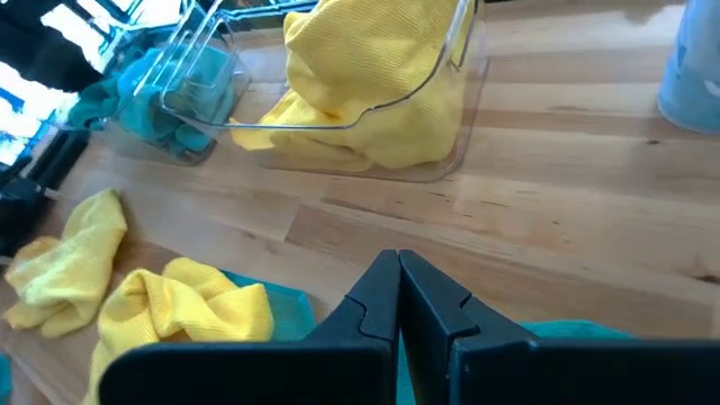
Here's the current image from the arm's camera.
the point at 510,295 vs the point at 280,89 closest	The point at 510,295.
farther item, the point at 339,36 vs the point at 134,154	The point at 134,154.
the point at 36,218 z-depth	0.543 m.
